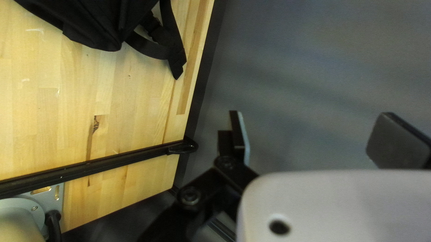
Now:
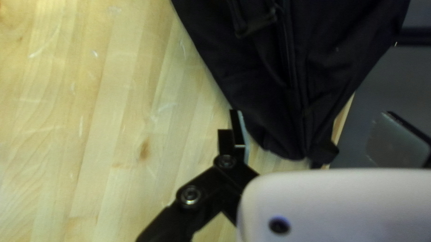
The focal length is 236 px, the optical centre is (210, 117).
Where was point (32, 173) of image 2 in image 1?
out of view
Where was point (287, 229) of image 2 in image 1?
on the gripper
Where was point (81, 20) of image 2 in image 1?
out of view
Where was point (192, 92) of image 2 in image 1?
out of view
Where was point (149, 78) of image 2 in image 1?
out of view
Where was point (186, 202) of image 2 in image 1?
on the gripper
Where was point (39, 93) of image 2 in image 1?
out of view
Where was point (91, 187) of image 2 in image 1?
out of view
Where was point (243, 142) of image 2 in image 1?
on the gripper
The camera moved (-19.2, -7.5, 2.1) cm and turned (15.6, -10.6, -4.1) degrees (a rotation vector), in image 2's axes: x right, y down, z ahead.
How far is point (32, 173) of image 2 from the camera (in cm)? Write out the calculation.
Same point in image 1: out of view, so can't triangulate
Depth ~ 21.2 cm
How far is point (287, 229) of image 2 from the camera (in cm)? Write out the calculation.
Same point in image 1: it moves with the camera, so can't triangulate
Depth ~ 6.9 cm
